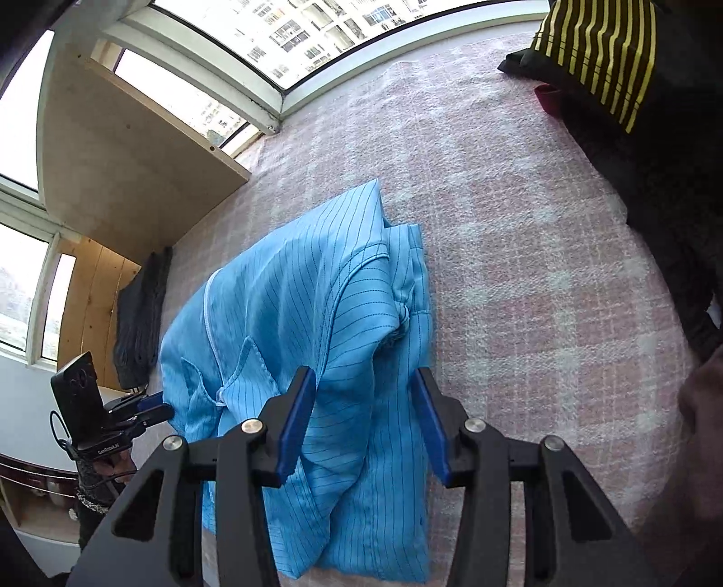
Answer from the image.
Camera-to-point at (499, 310) range in centimeters? Answer in a sentence.
From where the picture was taken, the point at (499, 310) is about 12.5 cm away.
Depth of the point at (312, 371) from the viewer in centimeters? Answer in a sentence.
From where the picture was taken, the point at (312, 371) is about 11.1 cm away.
Of the two, the point at (552, 365) and the point at (161, 178), which one is farther back? Answer in a sentence.
Out of the point at (552, 365) and the point at (161, 178), the one further from the camera is the point at (161, 178).
Which is farther out, the point at (303, 418) or the point at (406, 268)? Answer in a sentence.
Of the point at (303, 418) and the point at (406, 268), the one farther from the camera is the point at (406, 268).
What's the depth to the point at (390, 470) in centimeters? Answer in a sentence.
The point at (390, 470) lies at roughly 11.3 cm from the camera.
Next, the distance between the point at (406, 268) and the point at (499, 310). Use centimeters. Answer in a sentence.
The Euclidean distance from the point at (406, 268) to the point at (499, 310) measures 5.1 cm.
